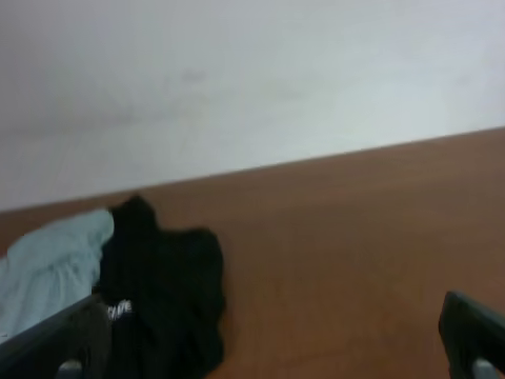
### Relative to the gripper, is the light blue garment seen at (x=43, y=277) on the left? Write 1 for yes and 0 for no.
1

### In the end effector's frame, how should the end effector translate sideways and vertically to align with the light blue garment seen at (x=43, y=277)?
left by 24.2 cm and down by 16.3 cm

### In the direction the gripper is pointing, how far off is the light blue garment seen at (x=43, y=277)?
20.3 cm

